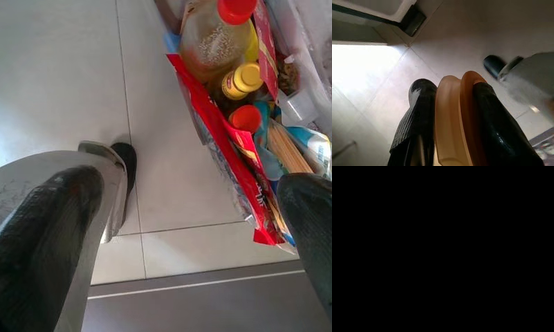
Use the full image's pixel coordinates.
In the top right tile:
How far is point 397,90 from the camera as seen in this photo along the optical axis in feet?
2.552

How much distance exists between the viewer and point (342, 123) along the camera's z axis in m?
1.024

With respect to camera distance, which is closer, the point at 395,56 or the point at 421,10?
the point at 421,10

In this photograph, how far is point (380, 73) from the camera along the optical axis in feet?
2.591

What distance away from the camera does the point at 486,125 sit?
62 millimetres

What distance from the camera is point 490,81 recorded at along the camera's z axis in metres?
0.624

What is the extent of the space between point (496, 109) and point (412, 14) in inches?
25.91

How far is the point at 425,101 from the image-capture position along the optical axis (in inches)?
2.84

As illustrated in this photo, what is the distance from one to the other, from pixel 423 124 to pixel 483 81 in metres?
0.068

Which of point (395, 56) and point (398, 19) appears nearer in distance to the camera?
point (398, 19)

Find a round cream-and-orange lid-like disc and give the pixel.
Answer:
[457,121]

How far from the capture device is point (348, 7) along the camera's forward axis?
0.402 meters

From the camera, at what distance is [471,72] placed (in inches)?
4.14

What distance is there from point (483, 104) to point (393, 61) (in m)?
0.744

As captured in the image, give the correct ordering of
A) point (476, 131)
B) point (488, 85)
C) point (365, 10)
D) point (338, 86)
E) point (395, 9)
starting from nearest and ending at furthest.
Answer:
point (476, 131) → point (488, 85) → point (365, 10) → point (395, 9) → point (338, 86)

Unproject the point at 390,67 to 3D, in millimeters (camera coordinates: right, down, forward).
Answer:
(-295, -82, 760)

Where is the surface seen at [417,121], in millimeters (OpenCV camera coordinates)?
(-12, 17, 61)

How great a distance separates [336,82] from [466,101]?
44.81 inches
